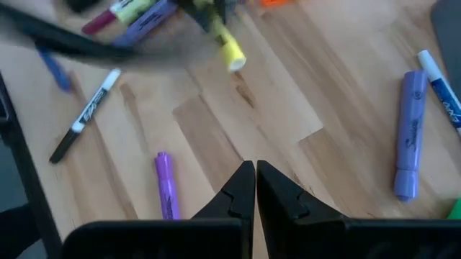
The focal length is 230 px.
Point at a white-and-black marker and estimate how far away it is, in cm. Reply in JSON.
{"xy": [75, 129], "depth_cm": 27.2}
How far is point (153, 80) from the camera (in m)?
0.28
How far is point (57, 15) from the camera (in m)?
0.31
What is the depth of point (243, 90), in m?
0.26
